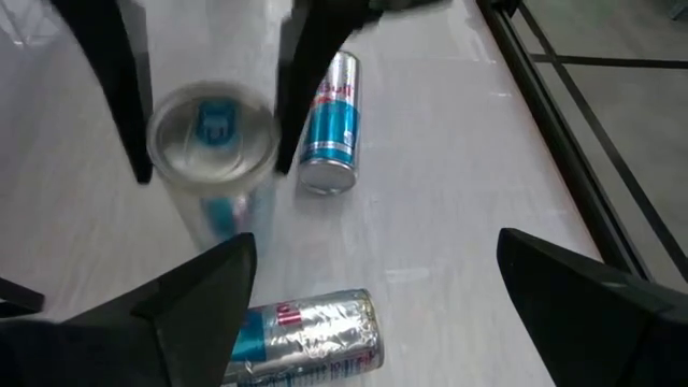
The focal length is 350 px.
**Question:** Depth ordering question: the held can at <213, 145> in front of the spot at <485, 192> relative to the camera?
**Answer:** Yes.

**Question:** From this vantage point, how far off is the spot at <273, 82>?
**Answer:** Roughly 36.8 cm.

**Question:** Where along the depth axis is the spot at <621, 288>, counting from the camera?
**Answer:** Roughly 7.1 cm.

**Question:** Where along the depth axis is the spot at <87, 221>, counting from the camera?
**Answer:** Roughly 26.5 cm.

